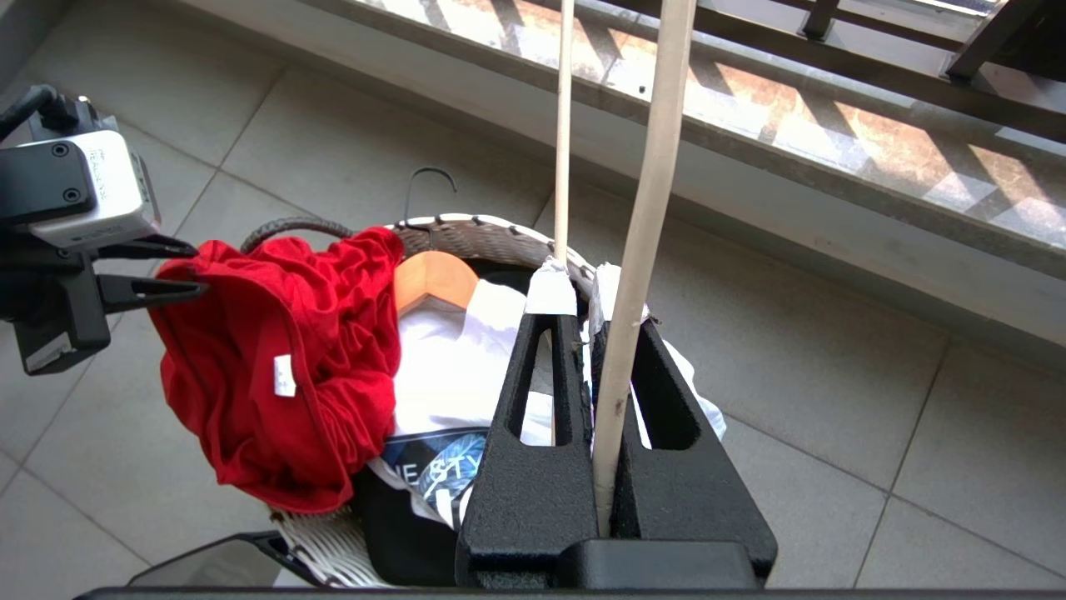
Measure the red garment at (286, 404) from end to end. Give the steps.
Physical span ≈ 21.4 cm
Opposite edges: (273, 240), (296, 511)
Span in pixels = √((296 - 273)² + (511 - 240)²) = 272 px
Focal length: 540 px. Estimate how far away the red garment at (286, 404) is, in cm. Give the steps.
Depth = focal length × physical span / span in pixels = 540 × 21.4 / 272 = 42.5 cm
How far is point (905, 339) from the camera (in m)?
0.710
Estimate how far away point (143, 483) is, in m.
0.841
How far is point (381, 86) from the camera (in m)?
0.893
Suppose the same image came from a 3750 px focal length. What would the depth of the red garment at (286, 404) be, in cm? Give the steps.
Depth = focal length × physical span / span in pixels = 3750 × 21.4 / 272 = 295.0 cm
